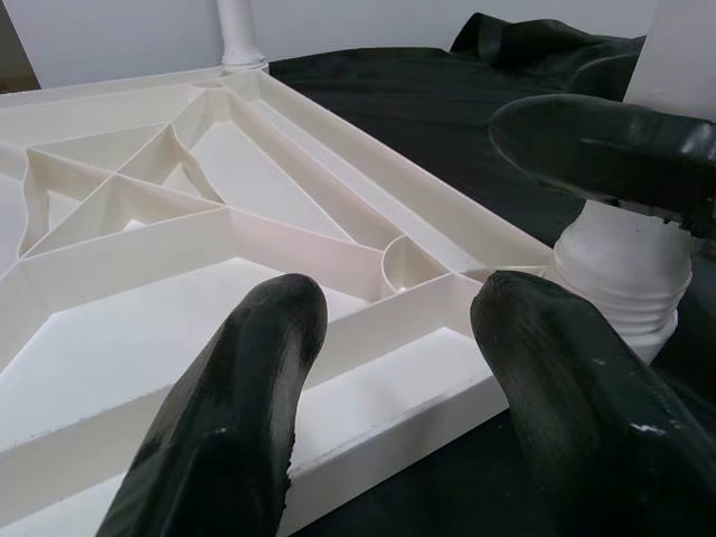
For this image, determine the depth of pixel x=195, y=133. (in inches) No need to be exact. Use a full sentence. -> The depth of pixel x=195, y=133 is 14 in.
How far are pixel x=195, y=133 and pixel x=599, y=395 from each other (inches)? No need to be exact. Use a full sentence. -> The distance of pixel x=195, y=133 from pixel x=599, y=395 is about 15 in.
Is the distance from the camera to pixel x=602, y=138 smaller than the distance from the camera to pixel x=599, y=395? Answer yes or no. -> no
